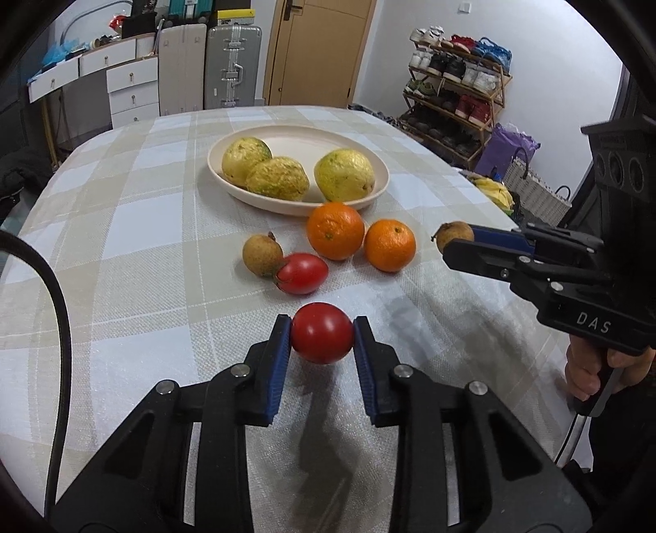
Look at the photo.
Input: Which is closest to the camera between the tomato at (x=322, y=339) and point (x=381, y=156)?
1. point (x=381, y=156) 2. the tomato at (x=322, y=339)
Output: 2. the tomato at (x=322, y=339)
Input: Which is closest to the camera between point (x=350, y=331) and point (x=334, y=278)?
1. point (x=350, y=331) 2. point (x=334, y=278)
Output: 1. point (x=350, y=331)
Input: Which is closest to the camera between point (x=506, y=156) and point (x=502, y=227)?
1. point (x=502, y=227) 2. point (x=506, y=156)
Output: 1. point (x=502, y=227)
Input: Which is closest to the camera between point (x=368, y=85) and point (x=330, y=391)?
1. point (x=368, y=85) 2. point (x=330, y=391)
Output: 2. point (x=330, y=391)
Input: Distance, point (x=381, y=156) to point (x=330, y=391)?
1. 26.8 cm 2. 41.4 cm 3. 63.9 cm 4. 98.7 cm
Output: 2. 41.4 cm
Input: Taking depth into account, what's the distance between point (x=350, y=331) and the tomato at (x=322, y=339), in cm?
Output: 1.5 cm
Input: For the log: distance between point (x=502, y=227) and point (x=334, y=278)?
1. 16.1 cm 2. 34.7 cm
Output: 2. 34.7 cm
